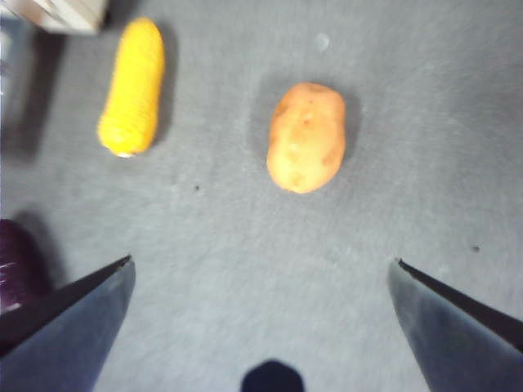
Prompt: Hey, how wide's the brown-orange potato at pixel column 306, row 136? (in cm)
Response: roughly 6.2 centimeters

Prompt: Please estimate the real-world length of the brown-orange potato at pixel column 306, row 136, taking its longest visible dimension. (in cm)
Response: I'd put the brown-orange potato at pixel column 306, row 136 at 9.0 centimeters.

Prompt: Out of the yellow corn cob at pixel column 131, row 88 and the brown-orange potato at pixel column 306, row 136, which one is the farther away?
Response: The yellow corn cob, by depth.

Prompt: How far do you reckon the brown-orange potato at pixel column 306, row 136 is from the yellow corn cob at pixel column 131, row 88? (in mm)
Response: I get 165 millimeters.

